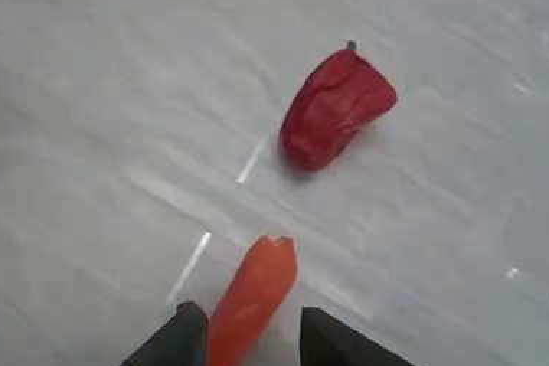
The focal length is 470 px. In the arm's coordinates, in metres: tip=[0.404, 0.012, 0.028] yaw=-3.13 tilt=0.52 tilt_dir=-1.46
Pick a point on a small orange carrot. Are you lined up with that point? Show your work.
Small orange carrot: pixel (255, 286)
Where the gripper would land: (256, 322)
Error right in the picture ~ 0.000 m
Error up in the picture ~ 0.010 m
Picture right, in the arm's axes = (cos(yaw), sin(yaw)) = (cos(-3.13), sin(-3.13)) = (-1.000, -0.012)
Picture up, in the arm's axes = (-sin(yaw), cos(yaw)) = (0.012, -1.000)
Move = error right * picture right + error up * picture up = 0.000 * (-1.000, -0.012) + 0.010 * (0.012, -1.000) = (0.000, -0.010) m
New position = tip + move = (0.404, 0.012) + (0.000, -0.010) = (0.404, 0.002) m
Distance to move = sqrt(0.000**2 + (-0.010)**2) = 0.010 m
Lined up (within 0.02 m)? 0.010 < 0.02, so yes
